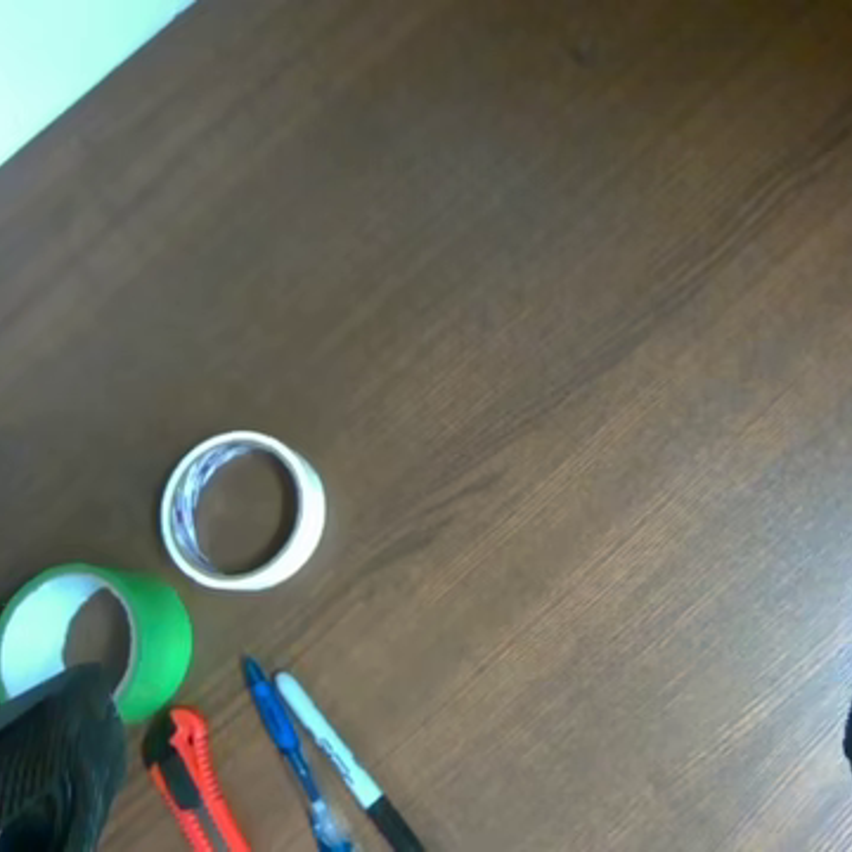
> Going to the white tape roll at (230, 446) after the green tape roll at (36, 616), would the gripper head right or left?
Right
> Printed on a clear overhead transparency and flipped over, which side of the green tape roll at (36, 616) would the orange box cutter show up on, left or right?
Left
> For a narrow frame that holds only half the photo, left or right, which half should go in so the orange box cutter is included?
Left
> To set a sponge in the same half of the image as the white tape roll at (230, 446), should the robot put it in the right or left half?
Left
